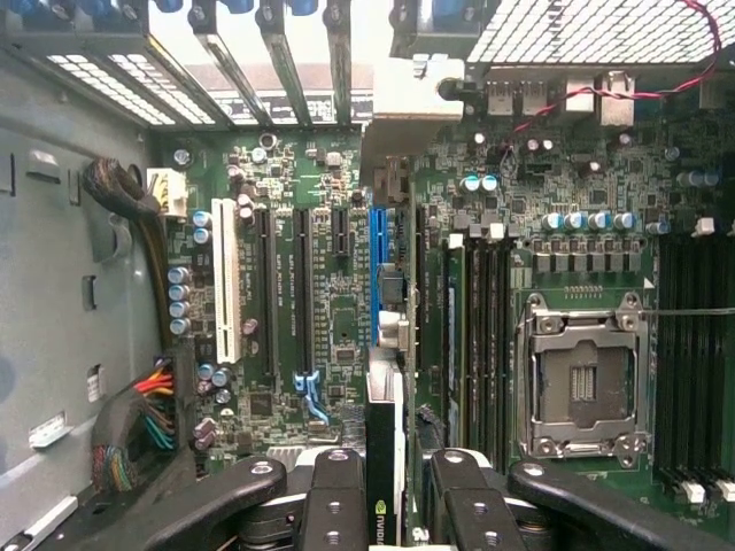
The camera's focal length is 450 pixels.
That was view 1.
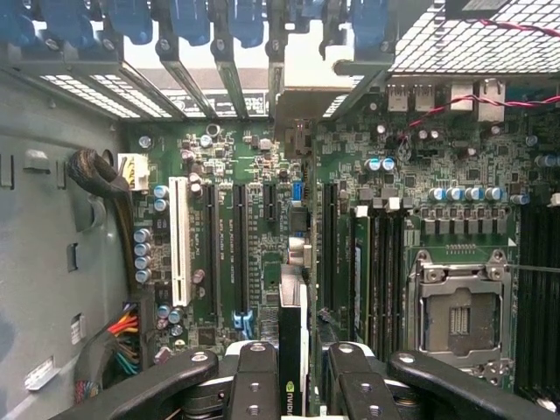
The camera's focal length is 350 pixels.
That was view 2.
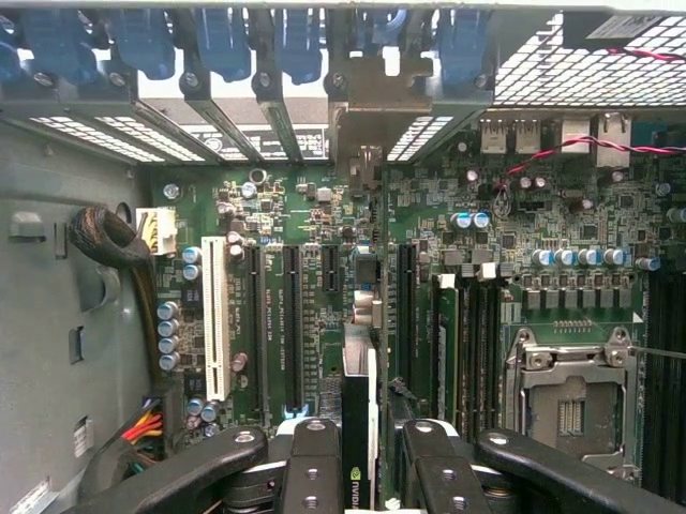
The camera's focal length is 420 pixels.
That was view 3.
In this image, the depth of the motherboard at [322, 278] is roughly 9.1in.
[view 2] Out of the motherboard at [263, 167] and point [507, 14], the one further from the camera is the motherboard at [263, 167].
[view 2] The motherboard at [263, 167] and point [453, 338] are 7.2in apart.
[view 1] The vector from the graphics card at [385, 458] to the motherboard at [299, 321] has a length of 5.3in.
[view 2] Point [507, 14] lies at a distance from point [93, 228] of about 8.8in.
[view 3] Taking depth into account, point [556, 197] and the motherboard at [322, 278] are 5.4in apart.
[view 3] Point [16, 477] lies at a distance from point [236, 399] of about 4.2in.
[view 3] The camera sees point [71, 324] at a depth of 6.6in.
